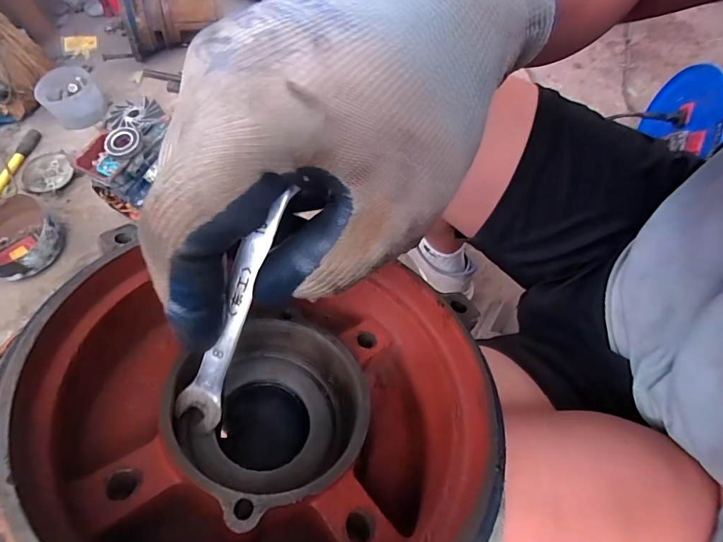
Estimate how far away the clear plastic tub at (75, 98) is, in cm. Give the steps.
Edges: (48, 72), (100, 124)
True span ≈ 21.0 cm
Apparent span = √((100 − 48)² + (124 − 72)²) = 74 px
Focal length ≈ 410 px
Depth = focal length × true span ÷ apparent span = 410 × 21.0 ÷ 74 = 116.4 cm
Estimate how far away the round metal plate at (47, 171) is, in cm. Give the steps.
Edges: (20, 176), (75, 176)
True span ≈ 14.4 cm
Apparent span = 75 − 20 = 55 px
Depth = focal length × true span ÷ apparent span = 410 × 14.4 ÷ 55 = 107.3 cm
